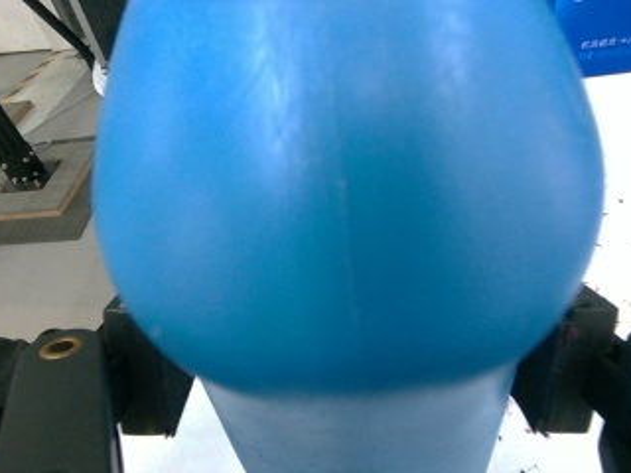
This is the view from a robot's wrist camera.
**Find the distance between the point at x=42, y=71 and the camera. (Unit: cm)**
226.4 centimetres

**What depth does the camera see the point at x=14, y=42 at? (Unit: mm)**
2489 millimetres

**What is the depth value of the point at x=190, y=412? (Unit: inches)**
7.4 inches

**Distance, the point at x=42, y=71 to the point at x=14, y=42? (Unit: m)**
0.474 metres

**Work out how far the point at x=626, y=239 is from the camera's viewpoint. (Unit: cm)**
23.1 centimetres

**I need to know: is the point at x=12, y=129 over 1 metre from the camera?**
yes

